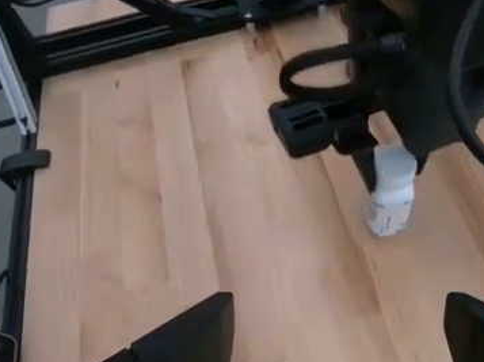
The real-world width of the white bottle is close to 1.4 in.
